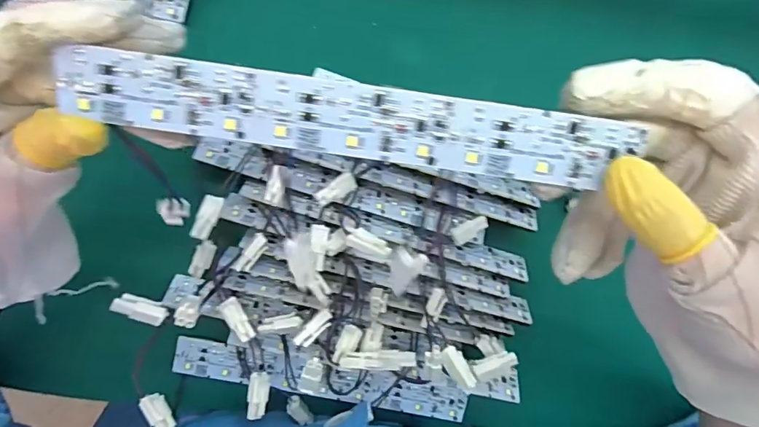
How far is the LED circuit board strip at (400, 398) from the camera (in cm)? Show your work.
Opposite edges: (175, 348), (467, 399)
True size ~ 19.5 cm
Size in the image = sqrt((467 - 175)**2 + (399 - 348)**2) = 296 px
Focal length ~ 480 px
Depth = focal length * true size / size in the image = 480 * 19.5 / 296 = 31.6 cm
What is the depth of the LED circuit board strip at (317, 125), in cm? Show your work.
Opposite edges: (56, 69), (642, 152)
True size ~ 19.5 cm
Size in the image = sqrt((642 - 56)**2 + (152 - 69)**2) = 592 px
Depth = focal length * true size / size in the image = 480 * 19.5 / 592 = 15.8 cm
